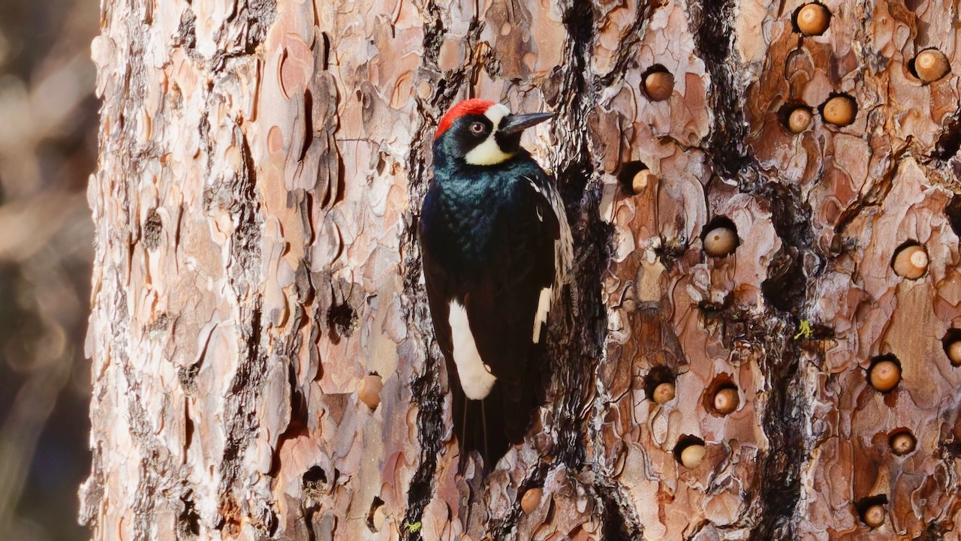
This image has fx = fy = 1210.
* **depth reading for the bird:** 69 cm
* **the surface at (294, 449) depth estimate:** 71 cm
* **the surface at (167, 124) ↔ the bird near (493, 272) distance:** 23 cm
